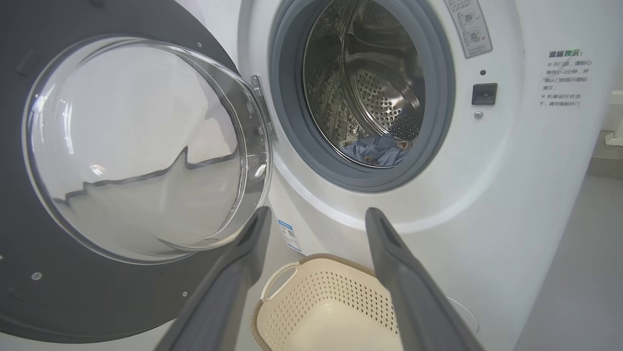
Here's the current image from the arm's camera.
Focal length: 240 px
How far off is the surface at 301,34 from whoever took this picture (meters)? Roughly is fine. Reply in plain English. -> The surface at 301,34 sits 0.44 m from the camera.
What's the depth of the surface at 322,83 in this frame (meters)? Roughly is fine. Reply in plain English. -> Measured from the camera, the surface at 322,83 is 0.72 m away.
Find the distance between the surface at 323,77 and the camera. (Unit: meters) Roughly is fine. Reply in plain English. -> The camera sees the surface at 323,77 at a depth of 0.72 m.
Checking: how far is the surface at 284,101 from my camera right now (meters)? Roughly is fine. Reply in plain English. -> The surface at 284,101 appears at a camera distance of 0.50 m.
Estimate the distance between the camera and the surface at 522,161. (Unit: meters) Roughly is fine. Reply in plain English. -> The z-distance from the camera to the surface at 522,161 is 0.25 m.
Is the separation between the surface at 505,61 and the camera under 0.6 m? True or false? -> True.
If I'm looking through this camera, how far away is the surface at 114,280 (meters)? Roughly is fine. Reply in plain English. -> The camera is separated from the surface at 114,280 by 0.26 m.
